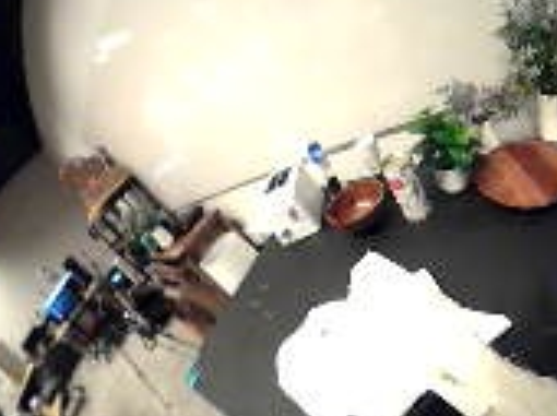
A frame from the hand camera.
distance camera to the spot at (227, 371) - 24.1 in
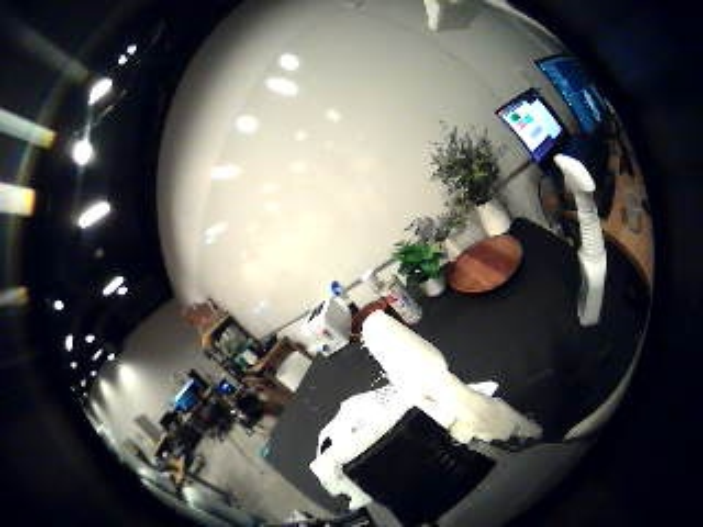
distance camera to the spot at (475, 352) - 11.3 in
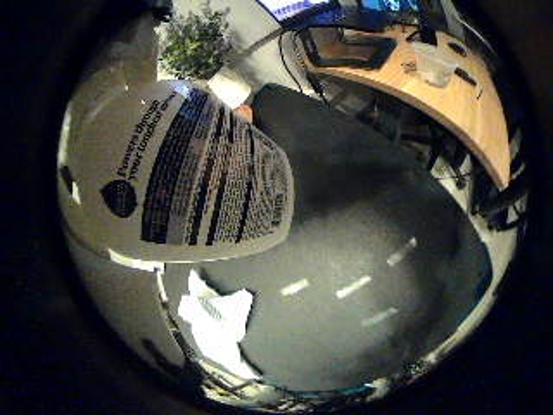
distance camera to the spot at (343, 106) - 31.9 in
